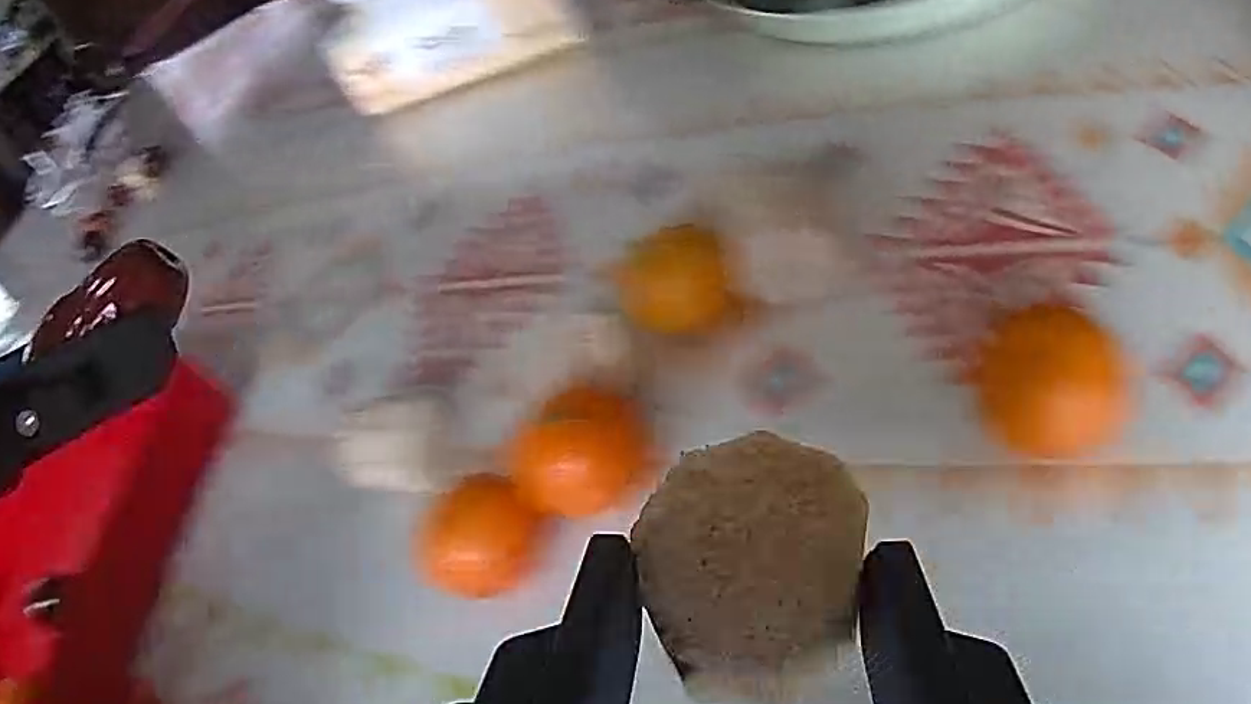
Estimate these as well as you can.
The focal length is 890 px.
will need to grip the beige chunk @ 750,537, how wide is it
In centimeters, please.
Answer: around 2.9 cm
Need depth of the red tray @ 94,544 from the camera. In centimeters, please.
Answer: around 26.4 cm
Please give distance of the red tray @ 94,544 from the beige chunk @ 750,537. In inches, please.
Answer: around 11.6 in
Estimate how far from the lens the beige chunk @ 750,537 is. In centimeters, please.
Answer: around 11.4 cm
